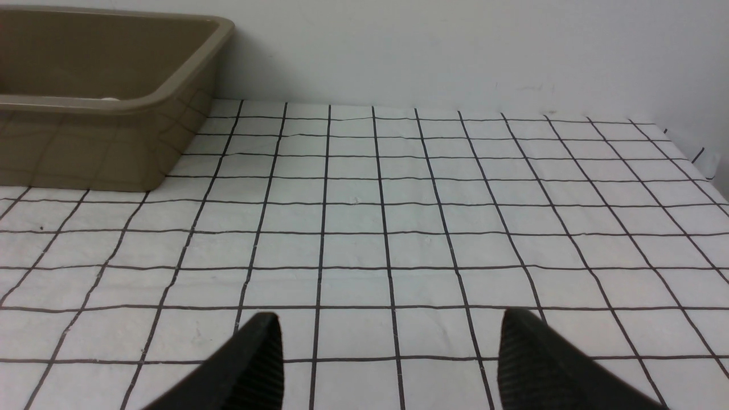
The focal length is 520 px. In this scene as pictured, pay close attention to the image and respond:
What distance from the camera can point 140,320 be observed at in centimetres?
31.6

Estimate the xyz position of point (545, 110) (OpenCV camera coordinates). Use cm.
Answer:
(19.4, -11.9, 59.0)

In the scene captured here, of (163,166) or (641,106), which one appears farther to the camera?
(641,106)

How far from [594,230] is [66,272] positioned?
388 millimetres

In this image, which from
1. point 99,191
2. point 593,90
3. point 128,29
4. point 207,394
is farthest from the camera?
point 593,90

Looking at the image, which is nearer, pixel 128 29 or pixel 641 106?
pixel 128 29

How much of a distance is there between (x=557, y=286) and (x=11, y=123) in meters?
0.403

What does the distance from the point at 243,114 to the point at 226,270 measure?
24.9 centimetres

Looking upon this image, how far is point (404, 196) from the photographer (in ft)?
1.447

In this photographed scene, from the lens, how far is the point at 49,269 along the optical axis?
0.347 metres

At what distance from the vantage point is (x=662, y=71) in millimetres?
563

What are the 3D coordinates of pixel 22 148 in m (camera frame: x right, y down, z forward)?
(-0.266, -0.049, 0.391)

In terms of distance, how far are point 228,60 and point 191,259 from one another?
0.279 metres

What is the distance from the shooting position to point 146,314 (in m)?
0.319

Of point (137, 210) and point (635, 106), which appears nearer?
point (137, 210)

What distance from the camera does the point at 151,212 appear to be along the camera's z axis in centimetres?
40.4

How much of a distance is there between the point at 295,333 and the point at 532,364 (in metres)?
0.232

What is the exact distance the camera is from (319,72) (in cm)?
56.5

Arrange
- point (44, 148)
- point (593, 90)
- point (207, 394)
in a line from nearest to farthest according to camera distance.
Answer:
point (207, 394) → point (44, 148) → point (593, 90)

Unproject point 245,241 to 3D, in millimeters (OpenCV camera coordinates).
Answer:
(-96, 20, 381)

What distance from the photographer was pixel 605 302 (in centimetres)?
35.0

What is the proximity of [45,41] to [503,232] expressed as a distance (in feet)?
1.621

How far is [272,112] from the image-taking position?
1.842 feet
